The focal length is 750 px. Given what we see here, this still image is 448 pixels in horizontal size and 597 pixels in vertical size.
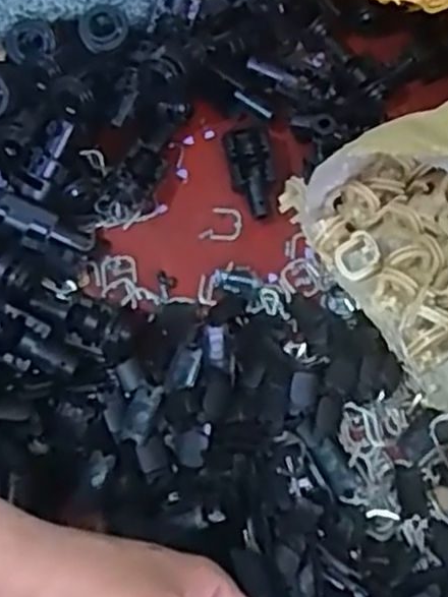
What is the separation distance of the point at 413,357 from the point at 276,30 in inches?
8.52

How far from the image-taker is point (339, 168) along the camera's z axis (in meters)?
0.389

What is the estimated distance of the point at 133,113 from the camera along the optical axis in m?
0.417

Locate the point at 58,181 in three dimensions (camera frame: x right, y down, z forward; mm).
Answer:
(-87, -63, 395)

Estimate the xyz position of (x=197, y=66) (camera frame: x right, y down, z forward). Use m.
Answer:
(-0.016, -0.133, 0.416)

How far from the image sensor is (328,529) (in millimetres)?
347

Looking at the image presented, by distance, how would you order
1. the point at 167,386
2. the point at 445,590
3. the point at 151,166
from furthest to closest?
the point at 151,166
the point at 167,386
the point at 445,590

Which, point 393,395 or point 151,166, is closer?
point 393,395

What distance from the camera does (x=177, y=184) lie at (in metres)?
0.426

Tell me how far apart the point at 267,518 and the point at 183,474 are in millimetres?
43

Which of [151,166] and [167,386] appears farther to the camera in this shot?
[151,166]

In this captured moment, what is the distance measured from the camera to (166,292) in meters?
0.404

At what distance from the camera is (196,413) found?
0.363 m

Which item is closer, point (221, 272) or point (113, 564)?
point (113, 564)

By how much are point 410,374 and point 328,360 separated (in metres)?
0.040

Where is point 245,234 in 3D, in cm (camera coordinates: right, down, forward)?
(1.2, -3.7, 41.6)

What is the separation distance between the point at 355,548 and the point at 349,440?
0.047 meters

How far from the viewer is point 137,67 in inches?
15.91

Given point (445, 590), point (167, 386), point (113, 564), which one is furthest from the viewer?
point (167, 386)

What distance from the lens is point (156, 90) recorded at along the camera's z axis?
41.2 centimetres

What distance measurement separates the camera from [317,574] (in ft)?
1.146

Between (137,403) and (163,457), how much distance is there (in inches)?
1.10

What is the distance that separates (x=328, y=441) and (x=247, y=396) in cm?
4.3
